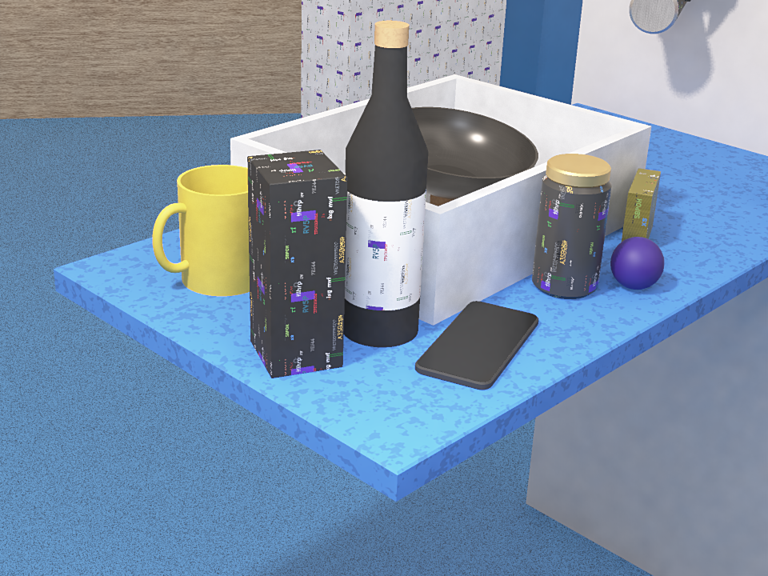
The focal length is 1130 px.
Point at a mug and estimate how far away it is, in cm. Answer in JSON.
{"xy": [210, 230], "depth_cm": 113.2}
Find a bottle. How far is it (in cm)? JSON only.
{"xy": [386, 204], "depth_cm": 101.4}
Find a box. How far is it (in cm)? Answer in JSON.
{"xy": [641, 204], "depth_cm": 127.7}
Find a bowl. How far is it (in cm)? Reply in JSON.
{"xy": [470, 150], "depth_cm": 139.1}
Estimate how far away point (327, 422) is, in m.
0.958
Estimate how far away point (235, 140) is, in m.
1.242
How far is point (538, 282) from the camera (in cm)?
119.3
